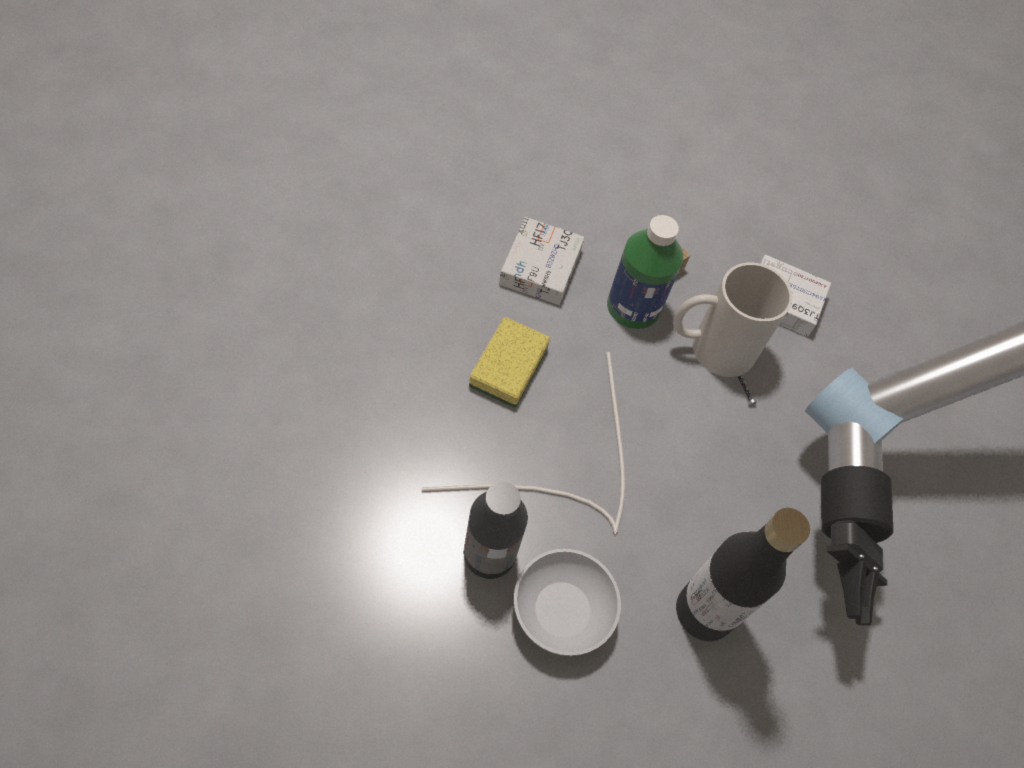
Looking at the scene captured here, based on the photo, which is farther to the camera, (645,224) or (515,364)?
(645,224)

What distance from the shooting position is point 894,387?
90.6 centimetres

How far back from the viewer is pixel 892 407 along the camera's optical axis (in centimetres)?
90.4

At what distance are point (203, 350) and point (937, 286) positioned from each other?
0.874 metres

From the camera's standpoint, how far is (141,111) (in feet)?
3.788

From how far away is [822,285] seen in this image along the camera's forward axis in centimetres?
109.5

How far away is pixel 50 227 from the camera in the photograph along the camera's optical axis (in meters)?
1.055

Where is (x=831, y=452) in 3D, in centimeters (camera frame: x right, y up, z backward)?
(31.4, -6.7, -91.3)

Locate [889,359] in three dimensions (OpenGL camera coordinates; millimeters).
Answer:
(441, 29, -1085)

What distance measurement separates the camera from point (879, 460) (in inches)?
35.18

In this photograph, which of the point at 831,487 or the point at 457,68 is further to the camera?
the point at 457,68

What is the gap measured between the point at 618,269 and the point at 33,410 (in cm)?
62.8

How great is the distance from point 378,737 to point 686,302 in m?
0.529

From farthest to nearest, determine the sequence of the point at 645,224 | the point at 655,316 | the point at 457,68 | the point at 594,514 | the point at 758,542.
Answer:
the point at 457,68, the point at 645,224, the point at 655,316, the point at 594,514, the point at 758,542

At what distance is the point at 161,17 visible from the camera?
123.9 cm

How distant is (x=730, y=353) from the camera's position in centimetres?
101.0

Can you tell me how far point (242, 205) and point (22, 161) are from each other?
0.868 feet

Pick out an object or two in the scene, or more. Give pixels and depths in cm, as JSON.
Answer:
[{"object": "bottle", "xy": [495, 531], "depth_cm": 81.2}, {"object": "box", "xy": [541, 260], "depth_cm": 107.1}]
